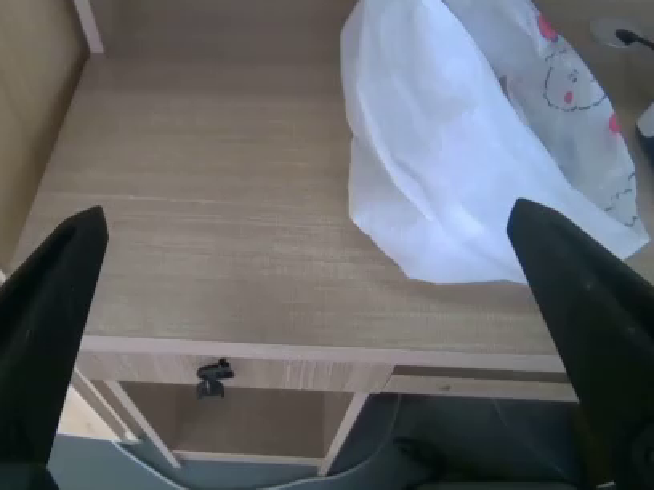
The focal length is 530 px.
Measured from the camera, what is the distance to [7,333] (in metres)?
0.083

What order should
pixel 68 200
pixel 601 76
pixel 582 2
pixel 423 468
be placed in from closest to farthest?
pixel 68 200 < pixel 601 76 < pixel 582 2 < pixel 423 468

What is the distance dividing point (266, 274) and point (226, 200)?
0.079 metres

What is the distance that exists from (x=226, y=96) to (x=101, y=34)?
0.502 ft

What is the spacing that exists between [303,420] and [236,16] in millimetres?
650

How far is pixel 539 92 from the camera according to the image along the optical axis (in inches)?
20.35

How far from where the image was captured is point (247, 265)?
0.409m

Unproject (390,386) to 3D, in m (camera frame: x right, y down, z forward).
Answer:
(0.055, 0.130, 0.499)

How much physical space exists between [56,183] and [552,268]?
0.425 m

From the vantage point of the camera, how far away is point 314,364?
44.0 cm

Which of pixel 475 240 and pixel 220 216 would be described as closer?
pixel 475 240

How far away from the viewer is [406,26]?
395 millimetres

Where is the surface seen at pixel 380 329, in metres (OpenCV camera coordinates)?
(0.036, 0.061, 0.392)

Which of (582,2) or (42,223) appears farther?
(582,2)

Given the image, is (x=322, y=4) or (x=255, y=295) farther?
(x=322, y=4)

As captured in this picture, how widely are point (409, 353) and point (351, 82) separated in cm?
22.5

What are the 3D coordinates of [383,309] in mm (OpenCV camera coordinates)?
(39, 48, 401)

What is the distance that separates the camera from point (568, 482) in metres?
1.036

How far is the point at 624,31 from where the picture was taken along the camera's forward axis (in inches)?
24.49

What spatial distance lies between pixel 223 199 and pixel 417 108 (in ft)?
0.558

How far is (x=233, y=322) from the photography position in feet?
1.246

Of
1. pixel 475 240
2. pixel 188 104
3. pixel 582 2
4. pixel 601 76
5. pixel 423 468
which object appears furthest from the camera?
pixel 423 468

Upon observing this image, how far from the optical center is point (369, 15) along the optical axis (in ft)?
1.449
